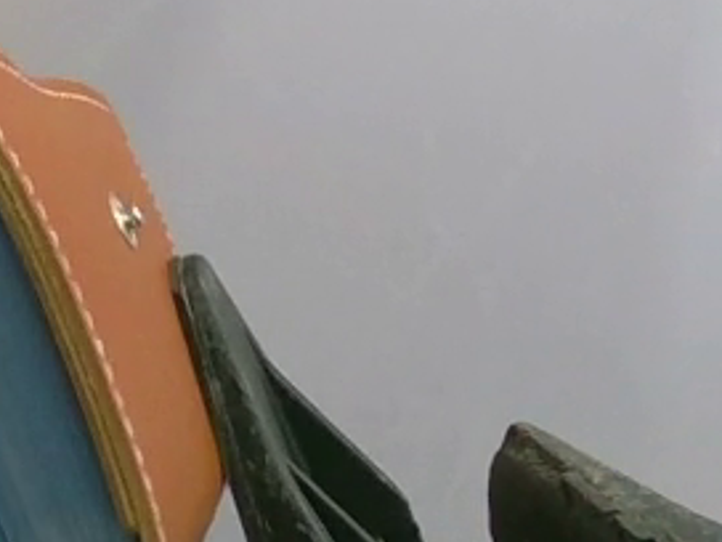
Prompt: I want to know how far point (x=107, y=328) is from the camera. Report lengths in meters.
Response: 0.122m

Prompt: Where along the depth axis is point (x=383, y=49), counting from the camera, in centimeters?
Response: 72.9cm

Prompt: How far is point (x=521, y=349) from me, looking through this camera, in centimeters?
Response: 70.6cm

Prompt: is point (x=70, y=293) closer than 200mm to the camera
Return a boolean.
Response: True

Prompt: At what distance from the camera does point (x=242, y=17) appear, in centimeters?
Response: 76.2cm

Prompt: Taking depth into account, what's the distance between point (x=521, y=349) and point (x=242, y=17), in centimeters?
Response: 28.0cm

